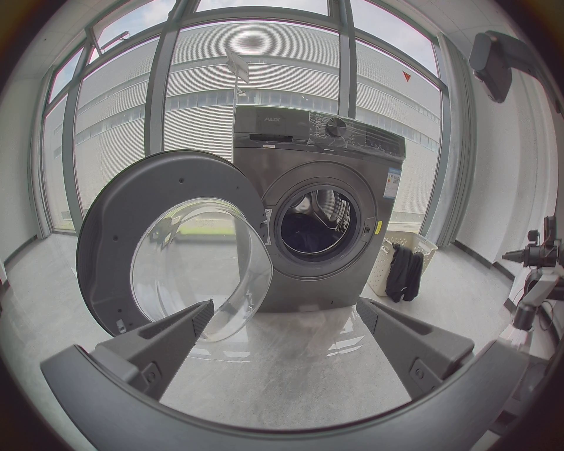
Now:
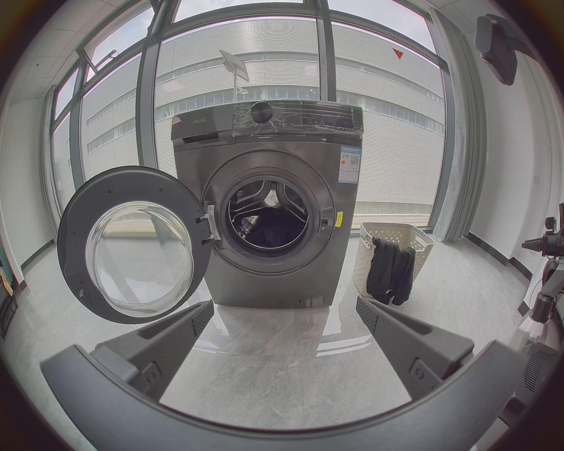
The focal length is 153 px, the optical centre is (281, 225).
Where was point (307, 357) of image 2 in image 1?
[345, 355]
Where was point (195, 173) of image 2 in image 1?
[258, 174]
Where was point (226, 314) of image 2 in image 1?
[258, 321]
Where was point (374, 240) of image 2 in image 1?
[394, 245]
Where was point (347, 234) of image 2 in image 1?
[381, 240]
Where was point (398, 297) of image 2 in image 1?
[408, 295]
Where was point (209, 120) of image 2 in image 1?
[282, 122]
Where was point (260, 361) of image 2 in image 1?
[305, 363]
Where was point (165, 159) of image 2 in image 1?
hidden
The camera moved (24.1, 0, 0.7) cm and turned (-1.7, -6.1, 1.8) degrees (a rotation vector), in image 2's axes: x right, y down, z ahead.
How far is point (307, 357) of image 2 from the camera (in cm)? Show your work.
In image 1: (345, 355)
Lens distortion: too large to triangulate
Depth by eye ≈ 47.2 cm
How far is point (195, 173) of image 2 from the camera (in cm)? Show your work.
In image 1: (258, 174)
Lens distortion: too large to triangulate
Depth by eye ≈ 42.5 cm
